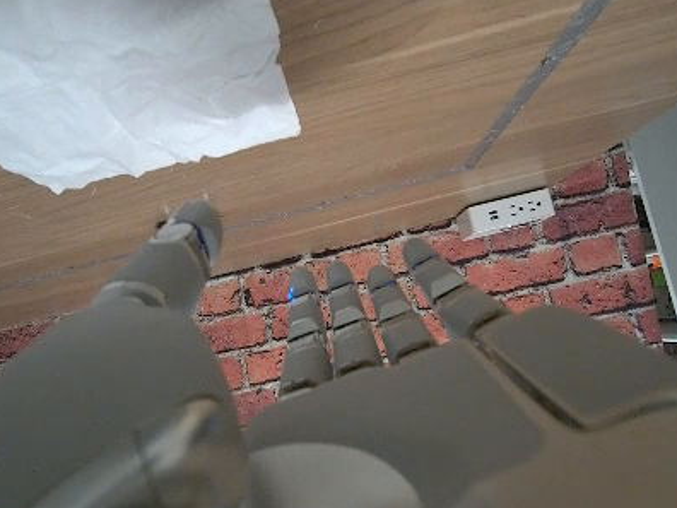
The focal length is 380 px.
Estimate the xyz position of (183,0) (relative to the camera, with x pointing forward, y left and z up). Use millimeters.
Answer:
(167, 67, 99)

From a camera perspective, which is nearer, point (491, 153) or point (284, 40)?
point (284, 40)

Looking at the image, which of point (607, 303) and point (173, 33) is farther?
point (607, 303)

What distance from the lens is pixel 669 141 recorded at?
1.424 metres

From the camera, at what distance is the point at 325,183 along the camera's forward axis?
41.5cm

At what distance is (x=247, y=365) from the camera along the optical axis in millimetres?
722

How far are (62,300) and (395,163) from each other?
59.6 centimetres

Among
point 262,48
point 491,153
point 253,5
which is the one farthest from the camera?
point 491,153

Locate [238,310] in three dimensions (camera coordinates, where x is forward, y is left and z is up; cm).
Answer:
(73.7, 20.1, -10.4)

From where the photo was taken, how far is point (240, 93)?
23.3 cm

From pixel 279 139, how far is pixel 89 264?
346 millimetres

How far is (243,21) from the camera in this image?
185 mm

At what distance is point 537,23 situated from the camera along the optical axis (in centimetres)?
25.0

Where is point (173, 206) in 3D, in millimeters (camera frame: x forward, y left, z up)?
(372, 166, 43)

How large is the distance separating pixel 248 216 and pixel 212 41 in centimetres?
27.5

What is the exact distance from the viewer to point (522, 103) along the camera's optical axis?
0.353m

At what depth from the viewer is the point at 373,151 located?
369 mm

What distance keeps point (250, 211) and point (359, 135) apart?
0.169 meters

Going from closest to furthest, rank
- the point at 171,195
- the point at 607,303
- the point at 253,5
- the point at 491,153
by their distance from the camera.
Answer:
the point at 253,5, the point at 171,195, the point at 491,153, the point at 607,303

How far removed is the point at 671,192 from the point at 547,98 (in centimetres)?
141.5

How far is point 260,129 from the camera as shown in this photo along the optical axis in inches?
10.82

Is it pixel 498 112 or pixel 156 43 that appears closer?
pixel 156 43

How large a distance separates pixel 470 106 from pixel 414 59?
0.104m
